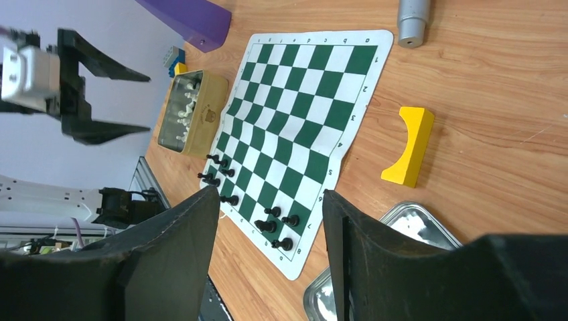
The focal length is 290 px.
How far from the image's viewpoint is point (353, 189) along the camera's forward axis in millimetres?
333

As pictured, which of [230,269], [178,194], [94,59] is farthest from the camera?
[178,194]

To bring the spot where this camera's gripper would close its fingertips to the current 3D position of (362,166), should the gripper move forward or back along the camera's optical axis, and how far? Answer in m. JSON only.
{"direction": "forward", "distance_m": 0.182}

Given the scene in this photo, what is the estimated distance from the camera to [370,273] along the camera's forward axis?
0.066 metres

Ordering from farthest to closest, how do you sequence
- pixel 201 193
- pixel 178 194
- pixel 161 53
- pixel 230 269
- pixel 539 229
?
pixel 161 53 > pixel 178 194 > pixel 230 269 > pixel 539 229 > pixel 201 193

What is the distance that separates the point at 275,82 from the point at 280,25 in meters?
0.112

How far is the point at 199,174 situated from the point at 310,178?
0.892 ft

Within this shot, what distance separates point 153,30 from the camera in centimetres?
84.6

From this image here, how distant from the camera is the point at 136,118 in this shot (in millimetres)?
910

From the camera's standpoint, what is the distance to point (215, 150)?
1.942 ft

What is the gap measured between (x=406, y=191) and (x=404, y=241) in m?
0.229

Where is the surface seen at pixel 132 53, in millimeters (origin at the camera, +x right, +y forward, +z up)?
(-438, 839, 309)

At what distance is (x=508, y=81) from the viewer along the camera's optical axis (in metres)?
0.242

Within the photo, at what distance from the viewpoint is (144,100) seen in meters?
0.900

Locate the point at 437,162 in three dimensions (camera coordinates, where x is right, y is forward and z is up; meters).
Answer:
(0.148, 0.271, -0.003)

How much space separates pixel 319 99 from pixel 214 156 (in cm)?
26.7

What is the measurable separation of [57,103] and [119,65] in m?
0.100

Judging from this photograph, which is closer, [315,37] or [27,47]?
[27,47]

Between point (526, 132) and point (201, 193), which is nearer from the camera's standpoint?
point (201, 193)

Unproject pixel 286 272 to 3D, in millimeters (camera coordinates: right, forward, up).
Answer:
(7, 382, -152)

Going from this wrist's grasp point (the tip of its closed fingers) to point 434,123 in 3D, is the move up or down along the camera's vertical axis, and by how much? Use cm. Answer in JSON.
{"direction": "up", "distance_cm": 5.3}

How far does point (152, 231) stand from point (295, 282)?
31.9 cm

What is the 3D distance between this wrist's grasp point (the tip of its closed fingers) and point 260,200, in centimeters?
30.7

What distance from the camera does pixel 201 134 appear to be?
591 millimetres

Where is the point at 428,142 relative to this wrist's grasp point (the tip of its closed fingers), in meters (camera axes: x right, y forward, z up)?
(0.150, 0.132, 0.034)

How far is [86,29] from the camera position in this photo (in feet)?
2.500

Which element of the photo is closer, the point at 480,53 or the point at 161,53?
the point at 480,53
